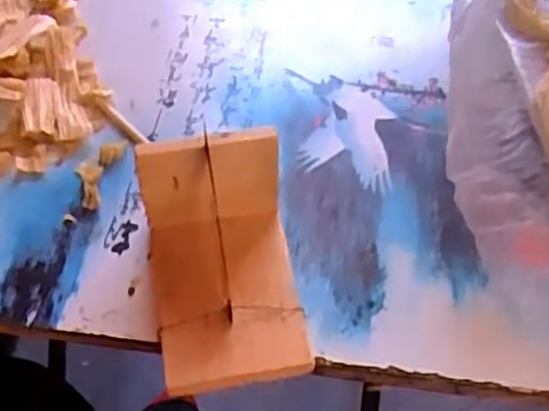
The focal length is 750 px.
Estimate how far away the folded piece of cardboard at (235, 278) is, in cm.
37.6
